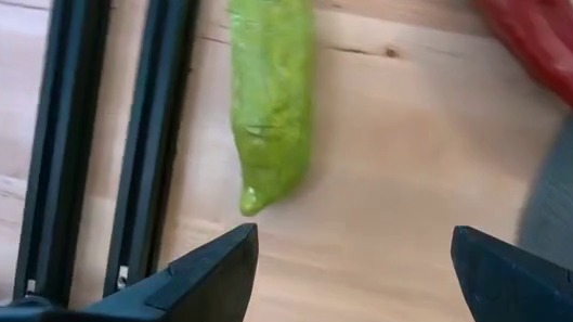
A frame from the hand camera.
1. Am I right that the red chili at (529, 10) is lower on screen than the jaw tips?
No.
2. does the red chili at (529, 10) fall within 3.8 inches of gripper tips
No.
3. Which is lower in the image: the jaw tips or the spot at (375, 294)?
The spot at (375, 294).
